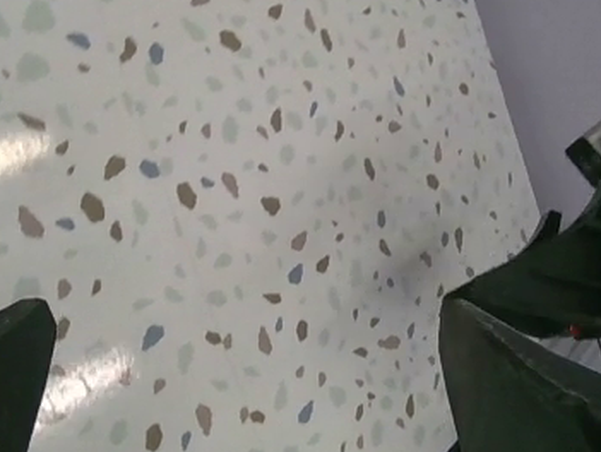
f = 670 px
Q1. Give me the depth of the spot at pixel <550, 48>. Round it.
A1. 79 centimeters

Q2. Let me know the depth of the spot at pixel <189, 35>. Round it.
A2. 47 centimeters

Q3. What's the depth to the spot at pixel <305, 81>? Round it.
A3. 55 centimeters

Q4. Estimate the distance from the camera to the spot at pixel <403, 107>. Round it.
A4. 65 centimeters

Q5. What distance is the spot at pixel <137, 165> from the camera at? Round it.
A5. 43 centimeters

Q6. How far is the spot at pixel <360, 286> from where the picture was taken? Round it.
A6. 57 centimeters

